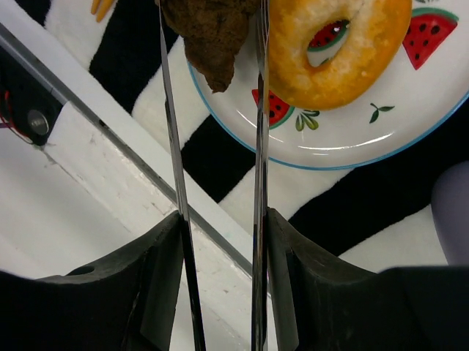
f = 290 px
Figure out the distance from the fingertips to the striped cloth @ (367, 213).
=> About 15 centimetres.
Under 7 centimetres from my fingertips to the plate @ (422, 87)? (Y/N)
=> N.
